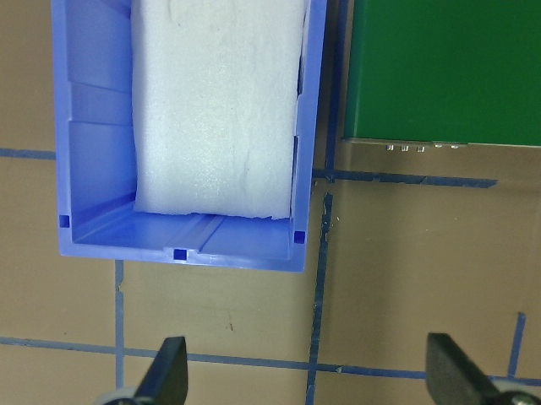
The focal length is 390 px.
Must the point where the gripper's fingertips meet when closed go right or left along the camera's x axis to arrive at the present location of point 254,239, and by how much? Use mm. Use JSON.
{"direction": "left", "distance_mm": 29}

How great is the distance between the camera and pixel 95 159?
0.345 meters

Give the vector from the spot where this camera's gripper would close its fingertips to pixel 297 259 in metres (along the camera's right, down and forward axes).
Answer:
(0.008, -0.013, 0.152)

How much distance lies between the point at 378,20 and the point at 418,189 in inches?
7.34

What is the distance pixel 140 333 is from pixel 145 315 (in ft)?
0.082

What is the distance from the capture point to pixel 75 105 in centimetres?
30.9

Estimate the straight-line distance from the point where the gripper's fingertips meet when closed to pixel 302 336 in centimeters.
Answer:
33.0

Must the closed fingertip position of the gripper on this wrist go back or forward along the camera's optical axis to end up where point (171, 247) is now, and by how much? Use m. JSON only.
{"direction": "forward", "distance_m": 0.157}

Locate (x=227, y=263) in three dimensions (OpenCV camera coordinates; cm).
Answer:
(-3.6, 4.8, 31.5)

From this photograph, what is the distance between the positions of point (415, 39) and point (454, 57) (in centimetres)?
3.8

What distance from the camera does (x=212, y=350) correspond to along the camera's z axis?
0.482m

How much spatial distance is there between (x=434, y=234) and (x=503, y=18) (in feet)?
0.738

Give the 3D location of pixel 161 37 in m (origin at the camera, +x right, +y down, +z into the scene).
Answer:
(-0.110, -0.166, 0.390)

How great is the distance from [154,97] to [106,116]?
0.059 metres

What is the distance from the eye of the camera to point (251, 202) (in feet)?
1.359

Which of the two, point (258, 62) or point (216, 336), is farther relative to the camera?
point (216, 336)

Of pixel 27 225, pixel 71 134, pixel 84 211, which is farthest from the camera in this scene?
pixel 27 225

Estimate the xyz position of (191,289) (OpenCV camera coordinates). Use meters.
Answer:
(-0.097, 0.103, 0.469)

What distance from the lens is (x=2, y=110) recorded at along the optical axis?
441 mm

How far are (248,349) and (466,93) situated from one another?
0.368 m

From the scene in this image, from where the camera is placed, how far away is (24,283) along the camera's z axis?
0.477 m

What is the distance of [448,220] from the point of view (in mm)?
442

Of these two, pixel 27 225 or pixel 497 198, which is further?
pixel 27 225

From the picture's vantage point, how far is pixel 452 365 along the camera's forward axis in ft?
0.403

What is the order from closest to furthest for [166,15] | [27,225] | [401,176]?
1. [166,15]
2. [401,176]
3. [27,225]

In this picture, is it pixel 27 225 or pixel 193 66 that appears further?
pixel 27 225

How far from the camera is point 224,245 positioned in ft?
1.109
